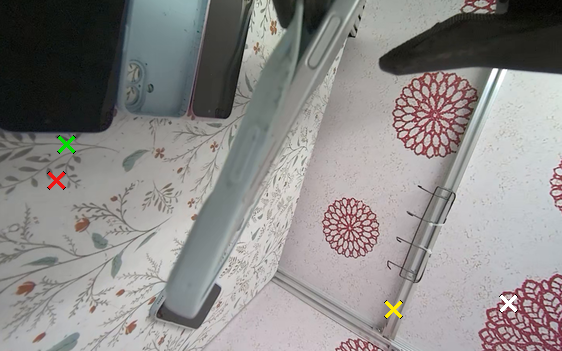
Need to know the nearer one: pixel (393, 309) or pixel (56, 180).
pixel (56, 180)
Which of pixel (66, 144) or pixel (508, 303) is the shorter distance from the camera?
pixel (66, 144)
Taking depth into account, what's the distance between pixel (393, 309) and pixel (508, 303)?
275 millimeters
